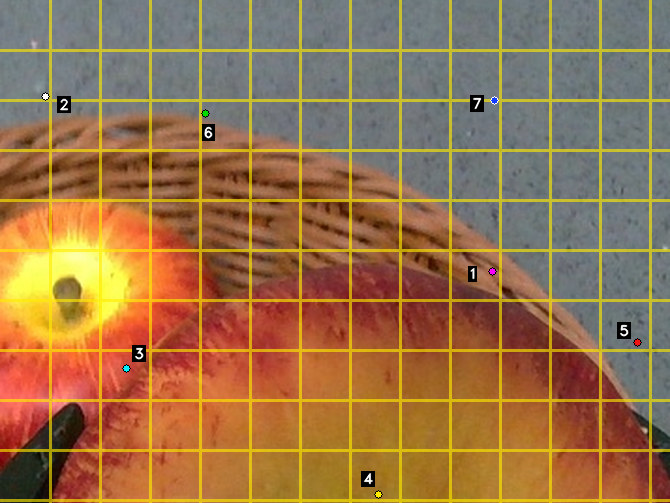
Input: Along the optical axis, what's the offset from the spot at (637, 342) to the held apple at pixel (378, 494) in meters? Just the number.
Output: -0.201
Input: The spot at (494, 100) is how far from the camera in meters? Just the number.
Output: 0.335
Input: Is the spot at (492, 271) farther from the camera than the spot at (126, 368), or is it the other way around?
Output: spot at (492, 271)
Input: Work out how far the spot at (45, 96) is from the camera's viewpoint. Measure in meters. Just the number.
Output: 0.301
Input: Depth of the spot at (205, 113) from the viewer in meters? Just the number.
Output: 0.306
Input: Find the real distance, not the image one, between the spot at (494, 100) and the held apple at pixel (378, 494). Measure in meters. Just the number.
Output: 0.289
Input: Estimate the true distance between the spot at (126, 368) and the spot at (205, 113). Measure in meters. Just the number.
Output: 0.181
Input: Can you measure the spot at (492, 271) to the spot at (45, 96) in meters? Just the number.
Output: 0.206
